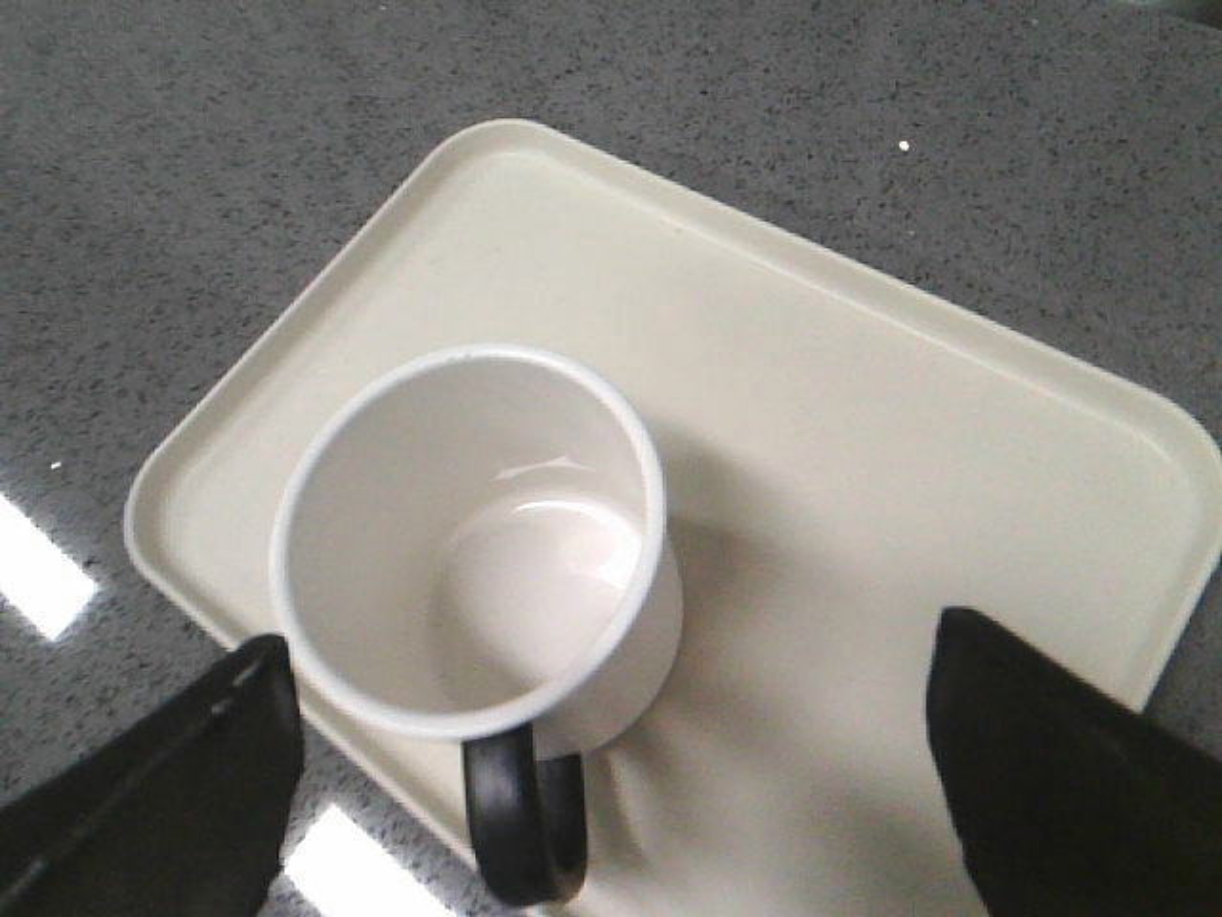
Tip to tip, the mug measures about 4.6 inches.
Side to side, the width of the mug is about 3.3 inches.
